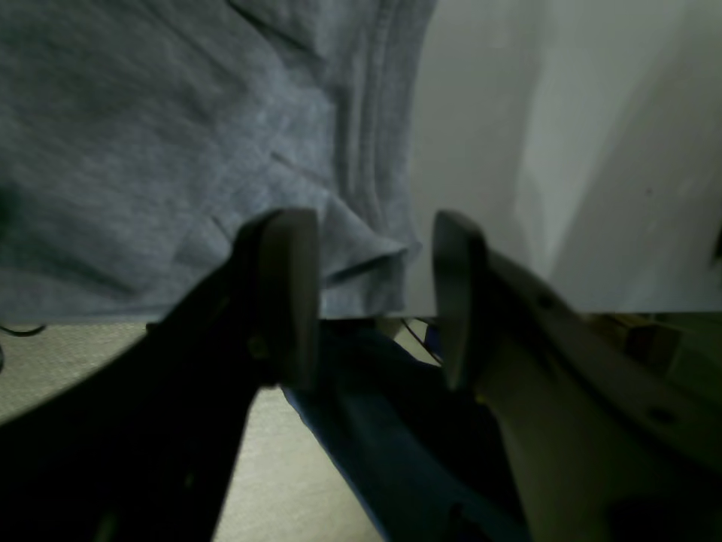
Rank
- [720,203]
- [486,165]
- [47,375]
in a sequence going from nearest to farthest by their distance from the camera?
1. [486,165]
2. [720,203]
3. [47,375]

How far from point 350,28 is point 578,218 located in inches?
9.59

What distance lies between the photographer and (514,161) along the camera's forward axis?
0.897 feet

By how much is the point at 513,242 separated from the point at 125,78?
0.25 m

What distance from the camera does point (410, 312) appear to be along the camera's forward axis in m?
0.27

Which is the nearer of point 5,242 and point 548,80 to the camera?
point 5,242

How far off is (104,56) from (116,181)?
43mm

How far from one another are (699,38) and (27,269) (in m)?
0.50

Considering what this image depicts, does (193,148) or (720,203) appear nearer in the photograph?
(193,148)

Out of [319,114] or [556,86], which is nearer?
[319,114]

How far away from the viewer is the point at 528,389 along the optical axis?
74 mm

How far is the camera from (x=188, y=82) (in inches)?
6.38

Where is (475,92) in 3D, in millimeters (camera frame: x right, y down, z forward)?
(67, -104, 237)

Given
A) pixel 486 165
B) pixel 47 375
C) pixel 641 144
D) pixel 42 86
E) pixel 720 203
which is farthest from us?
pixel 47 375

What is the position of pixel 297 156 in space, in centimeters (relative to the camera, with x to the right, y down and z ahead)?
(-3.0, -5.4, 19.6)

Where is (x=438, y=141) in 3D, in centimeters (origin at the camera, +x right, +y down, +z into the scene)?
(4.5, -7.4, 23.5)

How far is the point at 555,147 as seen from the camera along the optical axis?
0.29 m

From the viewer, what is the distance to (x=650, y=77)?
32.4 cm

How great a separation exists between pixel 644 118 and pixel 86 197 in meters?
0.40

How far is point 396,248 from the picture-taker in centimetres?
24.4

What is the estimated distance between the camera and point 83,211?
159mm

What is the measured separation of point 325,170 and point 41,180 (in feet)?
0.37

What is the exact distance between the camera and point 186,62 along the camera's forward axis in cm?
15.9
